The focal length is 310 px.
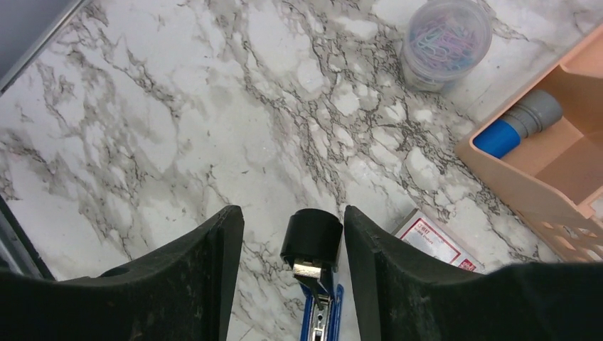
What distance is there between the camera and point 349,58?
0.939ft

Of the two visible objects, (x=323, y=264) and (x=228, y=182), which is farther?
(x=228, y=182)

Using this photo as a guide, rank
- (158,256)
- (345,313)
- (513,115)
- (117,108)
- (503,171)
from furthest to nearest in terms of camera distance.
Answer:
(117,108) → (345,313) → (513,115) → (503,171) → (158,256)

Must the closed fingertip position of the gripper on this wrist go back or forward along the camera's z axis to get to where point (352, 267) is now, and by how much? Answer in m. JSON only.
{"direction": "back", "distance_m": 0.025}

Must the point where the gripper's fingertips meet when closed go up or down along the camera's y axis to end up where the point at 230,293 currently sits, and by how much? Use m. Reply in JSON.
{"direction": "down", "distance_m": 0.030}

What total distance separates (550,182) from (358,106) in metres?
0.160

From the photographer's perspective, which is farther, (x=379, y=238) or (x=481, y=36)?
(x=481, y=36)

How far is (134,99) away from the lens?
1.075 feet

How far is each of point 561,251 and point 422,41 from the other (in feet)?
0.635

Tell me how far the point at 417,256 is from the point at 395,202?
0.195 metres

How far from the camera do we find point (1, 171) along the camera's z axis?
0.356 metres

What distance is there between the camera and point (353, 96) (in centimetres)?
28.4

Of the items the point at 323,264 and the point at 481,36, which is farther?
the point at 481,36

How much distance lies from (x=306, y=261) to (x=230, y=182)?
0.183m

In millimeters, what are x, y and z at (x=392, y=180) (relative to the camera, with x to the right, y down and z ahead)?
(79, 8, 273)

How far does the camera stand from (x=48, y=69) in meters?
0.351

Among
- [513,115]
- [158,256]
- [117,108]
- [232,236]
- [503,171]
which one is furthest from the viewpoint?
[117,108]

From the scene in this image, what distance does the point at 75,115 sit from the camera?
34.1cm

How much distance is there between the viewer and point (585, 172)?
0.653ft

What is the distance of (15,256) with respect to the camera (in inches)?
13.55

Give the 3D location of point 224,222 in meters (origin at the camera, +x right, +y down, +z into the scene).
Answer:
(-0.030, 0.019, 0.116)

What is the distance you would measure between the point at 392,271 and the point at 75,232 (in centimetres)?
37.8

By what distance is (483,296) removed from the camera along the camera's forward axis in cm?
4.0

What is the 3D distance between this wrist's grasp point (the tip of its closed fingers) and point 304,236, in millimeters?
15

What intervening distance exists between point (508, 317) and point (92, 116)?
0.403 m

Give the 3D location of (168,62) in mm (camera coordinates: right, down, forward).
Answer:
(-142, -116, 322)

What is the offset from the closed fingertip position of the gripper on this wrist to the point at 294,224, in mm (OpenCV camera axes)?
(1, 6, -2)
